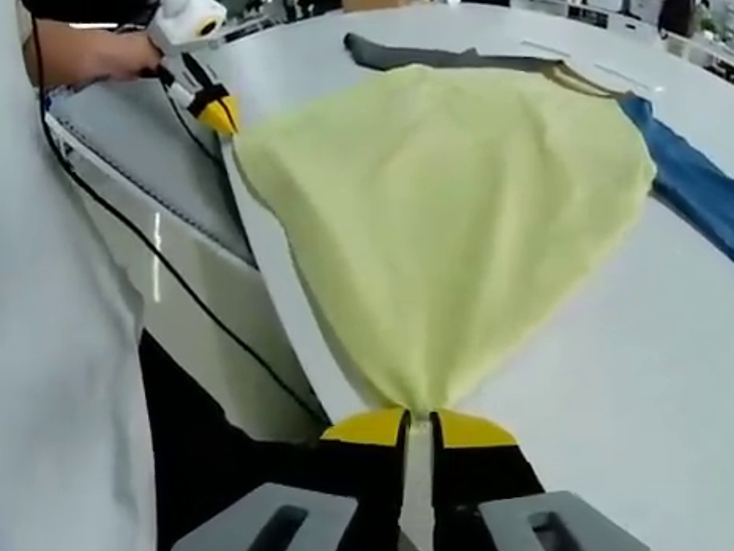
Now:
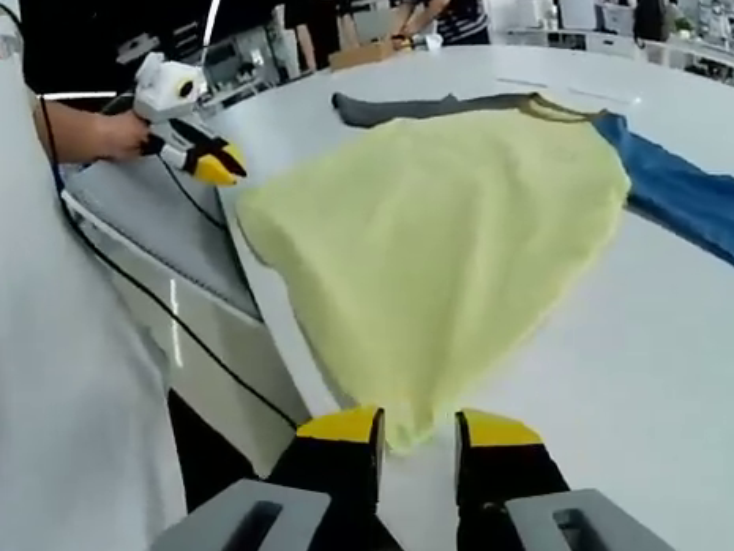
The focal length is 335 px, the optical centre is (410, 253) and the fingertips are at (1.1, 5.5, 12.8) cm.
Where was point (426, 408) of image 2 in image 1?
[444, 384]
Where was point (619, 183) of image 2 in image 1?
[645, 169]
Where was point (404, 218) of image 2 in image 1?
[420, 170]
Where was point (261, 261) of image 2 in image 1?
[259, 200]
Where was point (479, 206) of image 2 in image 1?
[501, 168]
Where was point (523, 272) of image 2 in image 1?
[548, 245]
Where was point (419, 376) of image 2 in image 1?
[436, 348]
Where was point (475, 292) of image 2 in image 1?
[499, 260]
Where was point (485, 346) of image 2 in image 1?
[508, 321]
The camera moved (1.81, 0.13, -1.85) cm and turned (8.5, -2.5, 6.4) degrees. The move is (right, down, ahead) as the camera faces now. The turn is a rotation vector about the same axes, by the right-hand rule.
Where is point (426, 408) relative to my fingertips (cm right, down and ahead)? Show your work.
Match in image 1: (444, 384)
Lens distortion: small
With the camera's turn undone = (444, 384) rotated by (-8.5, 2.5, -6.4) degrees = (480, 440)
Disparity in x = 480 − 426 = 54 px
Pixels from centre = 480 − 410 = 70 px
Depth = (focal length × move right − pixels from centre × move ahead) ÷ disparity = (335 × 1.81 − 70 × (-1.85)) ÷ 54 = (606.35 − (-129.5)) ÷ 54 = 735.85 ÷ 54 = 13.6 cm
Right of the camera ≈ 0.7 cm
Down from the camera ≈ 6.8 cm
Offset = (right, down, depth) − fingertips = (0.7, 6.8, 13.6) − (1.1, 5.5, 12.8) = (-0.4, 1.3, 0.8) cm
Would closing now pinch that exact spot? maybe
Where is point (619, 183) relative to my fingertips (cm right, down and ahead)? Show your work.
Match in image 1: (645, 169)
Lens distortion: too large to triangulate
Depth by eye ≈ 23.2 cm
Right of the camera ≈ 17.1 cm
Down from the camera ≈ -5.7 cm
Offset = (right, down, depth) − fingertips = (17.1, -5.7, 23.2) − (1.1, 5.5, 12.8) = (16.0, -11.2, 10.4) cm
Would closing now pinch that exact spot? no
